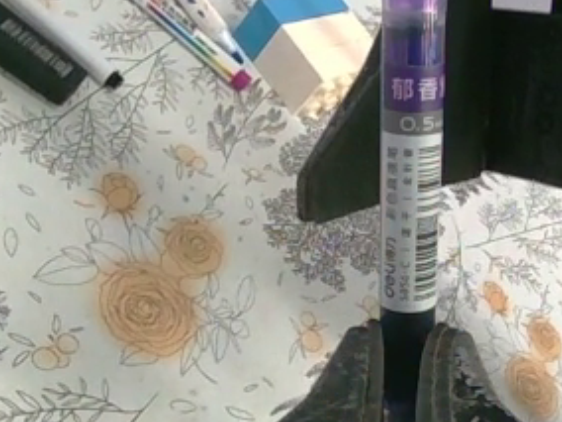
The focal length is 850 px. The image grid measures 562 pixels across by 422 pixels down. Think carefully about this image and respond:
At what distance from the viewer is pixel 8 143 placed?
0.37 meters

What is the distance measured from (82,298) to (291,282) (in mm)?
102

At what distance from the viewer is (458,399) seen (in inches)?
4.01

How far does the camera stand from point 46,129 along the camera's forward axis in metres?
0.39

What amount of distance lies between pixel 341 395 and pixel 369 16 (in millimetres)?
499

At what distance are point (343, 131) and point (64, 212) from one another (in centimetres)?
18.3

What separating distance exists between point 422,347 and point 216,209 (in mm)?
285

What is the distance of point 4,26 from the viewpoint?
1.268 ft

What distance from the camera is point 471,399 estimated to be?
4.01 inches

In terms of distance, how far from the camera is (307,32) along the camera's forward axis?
47.1cm

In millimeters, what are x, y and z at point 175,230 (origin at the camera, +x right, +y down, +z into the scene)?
(-45, 9, 389)

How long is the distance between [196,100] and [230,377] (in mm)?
151

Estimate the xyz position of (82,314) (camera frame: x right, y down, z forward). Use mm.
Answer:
(-74, 40, 343)

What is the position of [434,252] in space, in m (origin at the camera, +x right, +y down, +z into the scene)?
(0.025, 0.007, 0.135)

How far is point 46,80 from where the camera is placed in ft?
1.27

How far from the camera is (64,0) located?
434mm

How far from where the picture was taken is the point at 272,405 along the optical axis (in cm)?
36.2
